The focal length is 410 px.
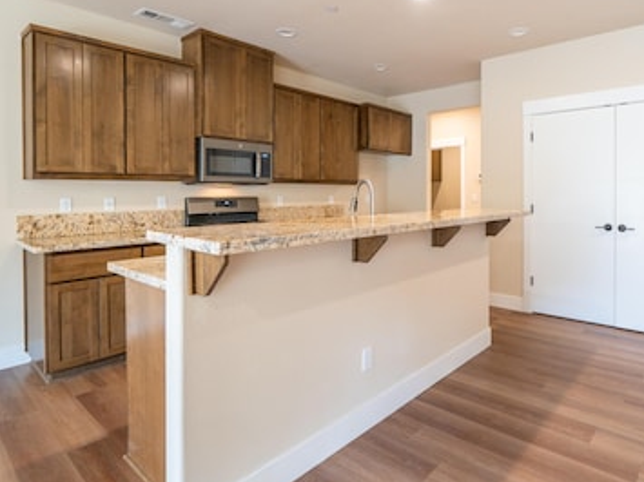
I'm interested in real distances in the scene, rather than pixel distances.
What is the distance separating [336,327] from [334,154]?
344 centimetres

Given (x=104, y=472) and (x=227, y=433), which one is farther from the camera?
(x=104, y=472)

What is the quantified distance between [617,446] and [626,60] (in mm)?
3135

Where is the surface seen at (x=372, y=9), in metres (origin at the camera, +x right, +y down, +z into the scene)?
(0.43, -1.88, 3.02)

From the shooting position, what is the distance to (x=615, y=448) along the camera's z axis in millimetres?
1949

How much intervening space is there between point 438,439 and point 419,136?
445 cm

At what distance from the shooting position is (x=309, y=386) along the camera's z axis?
2024mm

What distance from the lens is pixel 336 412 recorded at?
216 cm

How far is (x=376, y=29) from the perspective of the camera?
3417 mm

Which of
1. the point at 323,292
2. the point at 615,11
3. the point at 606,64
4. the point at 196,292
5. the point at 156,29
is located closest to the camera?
the point at 196,292

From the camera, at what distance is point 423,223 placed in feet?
6.58

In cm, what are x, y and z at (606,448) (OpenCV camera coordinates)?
(145, 103, 196)

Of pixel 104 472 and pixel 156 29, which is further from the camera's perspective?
pixel 156 29

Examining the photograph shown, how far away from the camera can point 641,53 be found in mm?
2962

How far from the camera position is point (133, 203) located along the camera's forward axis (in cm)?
394

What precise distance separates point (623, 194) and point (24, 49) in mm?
5038

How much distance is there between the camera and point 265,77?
13.7 feet

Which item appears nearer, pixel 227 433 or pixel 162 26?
pixel 227 433

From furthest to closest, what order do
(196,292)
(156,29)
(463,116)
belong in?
(463,116), (156,29), (196,292)

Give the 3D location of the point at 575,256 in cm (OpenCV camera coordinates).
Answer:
(254, 14, 367)

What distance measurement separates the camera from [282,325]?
188 centimetres

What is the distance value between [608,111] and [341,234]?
10.8 feet

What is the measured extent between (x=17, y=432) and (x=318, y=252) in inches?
76.2
